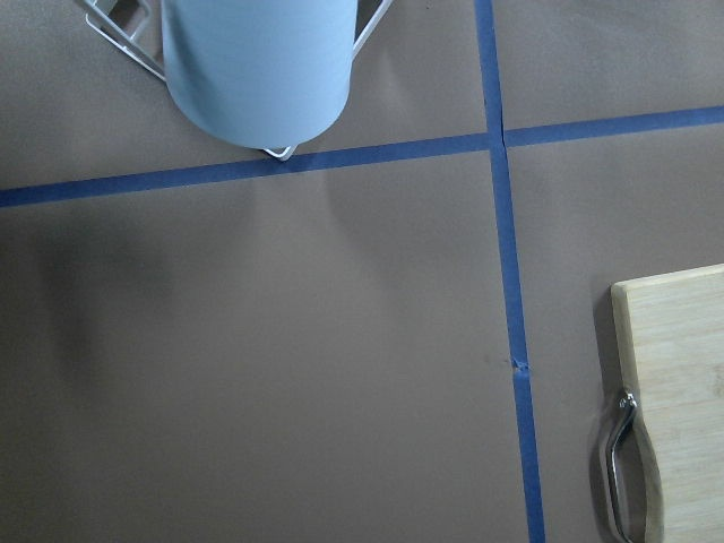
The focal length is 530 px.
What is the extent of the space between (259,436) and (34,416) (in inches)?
5.11

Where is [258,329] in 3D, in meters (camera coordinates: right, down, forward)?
(-0.060, 0.032, 0.303)

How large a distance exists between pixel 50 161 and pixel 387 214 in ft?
0.634

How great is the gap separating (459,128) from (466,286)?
0.297ft

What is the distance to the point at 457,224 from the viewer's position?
30.2cm

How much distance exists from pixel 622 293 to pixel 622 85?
0.119 meters

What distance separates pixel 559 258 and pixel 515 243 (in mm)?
27

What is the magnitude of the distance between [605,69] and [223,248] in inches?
9.47

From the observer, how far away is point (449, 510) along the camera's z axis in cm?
31.1

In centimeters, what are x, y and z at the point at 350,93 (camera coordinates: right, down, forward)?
(-0.7, -10.3, 29.8)

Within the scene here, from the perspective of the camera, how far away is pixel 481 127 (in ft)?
0.983

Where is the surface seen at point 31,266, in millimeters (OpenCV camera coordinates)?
(-188, -5, 298)

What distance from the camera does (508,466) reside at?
1.018ft

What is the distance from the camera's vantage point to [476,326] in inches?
12.03

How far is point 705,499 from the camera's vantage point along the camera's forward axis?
298 mm

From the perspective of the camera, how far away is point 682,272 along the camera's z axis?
0.968 ft

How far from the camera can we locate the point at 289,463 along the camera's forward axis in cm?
30.7

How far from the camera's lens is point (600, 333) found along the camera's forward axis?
30.7cm
